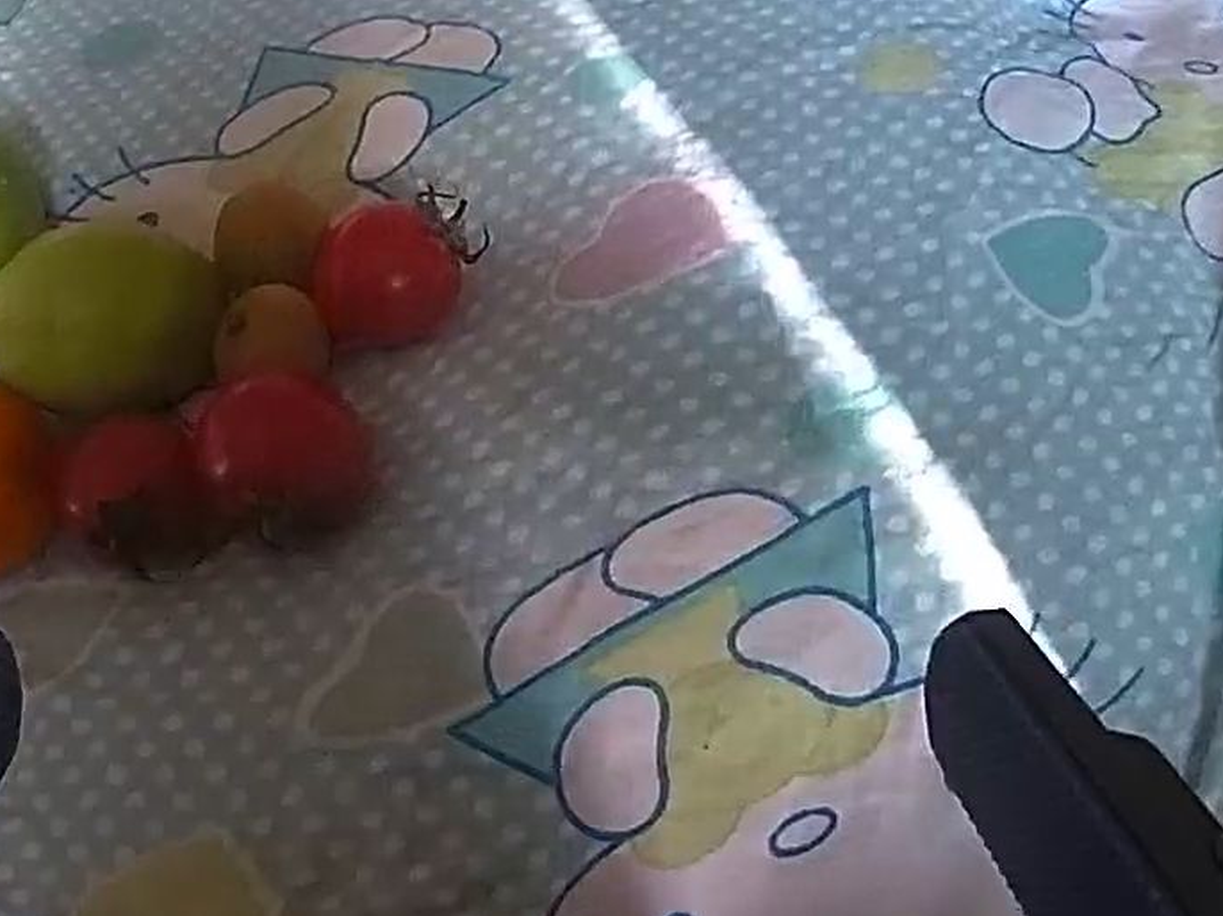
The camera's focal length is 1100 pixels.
Prompt: What's the depth to the tomato at [387, 268], in cm?
Response: 20.4 centimetres

Prompt: What gripper opening do I need for the tomato at [387, 268], in cm?
Response: 2.9 centimetres

